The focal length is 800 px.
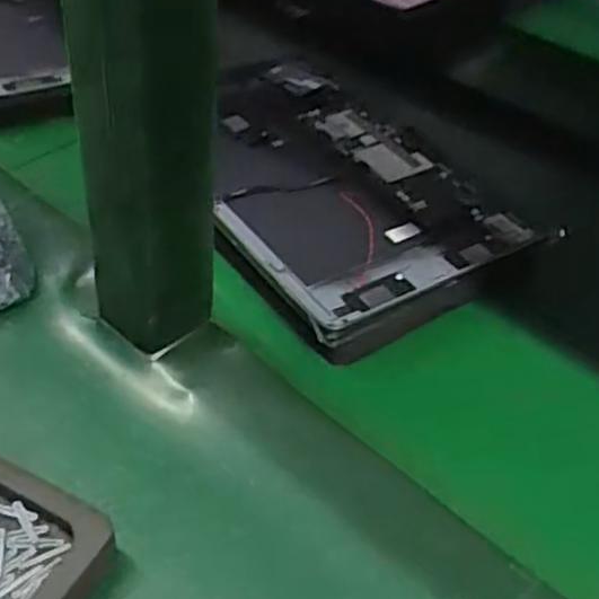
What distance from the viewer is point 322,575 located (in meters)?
0.317

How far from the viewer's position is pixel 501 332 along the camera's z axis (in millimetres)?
456

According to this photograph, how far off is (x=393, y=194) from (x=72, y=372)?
0.725 feet

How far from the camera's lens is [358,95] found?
1.911 feet

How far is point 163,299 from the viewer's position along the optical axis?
15.28 inches

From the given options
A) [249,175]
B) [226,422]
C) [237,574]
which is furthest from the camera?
[249,175]

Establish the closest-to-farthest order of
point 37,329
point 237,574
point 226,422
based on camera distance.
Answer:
point 237,574 < point 226,422 < point 37,329

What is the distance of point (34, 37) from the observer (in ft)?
2.100

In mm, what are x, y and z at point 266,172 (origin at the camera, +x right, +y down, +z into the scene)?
(-21, -81, 506)

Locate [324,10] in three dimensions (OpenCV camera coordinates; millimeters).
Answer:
(22, -252, 692)

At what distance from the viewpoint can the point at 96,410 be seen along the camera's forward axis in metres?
0.374

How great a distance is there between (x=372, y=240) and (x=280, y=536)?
18.3 centimetres

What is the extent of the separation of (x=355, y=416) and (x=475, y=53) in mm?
423

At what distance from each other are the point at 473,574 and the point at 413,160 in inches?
11.25

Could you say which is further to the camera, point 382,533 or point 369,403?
point 369,403

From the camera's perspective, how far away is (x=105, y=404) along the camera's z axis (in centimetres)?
37.7

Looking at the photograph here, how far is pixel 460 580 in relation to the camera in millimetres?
319

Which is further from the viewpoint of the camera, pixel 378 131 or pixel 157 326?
pixel 378 131

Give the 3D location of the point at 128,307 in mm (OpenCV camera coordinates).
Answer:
(-83, 4, 391)

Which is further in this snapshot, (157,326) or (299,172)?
(299,172)

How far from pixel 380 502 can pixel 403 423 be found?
6.8 cm

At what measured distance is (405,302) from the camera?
0.420m

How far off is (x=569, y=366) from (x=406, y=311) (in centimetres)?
9.9
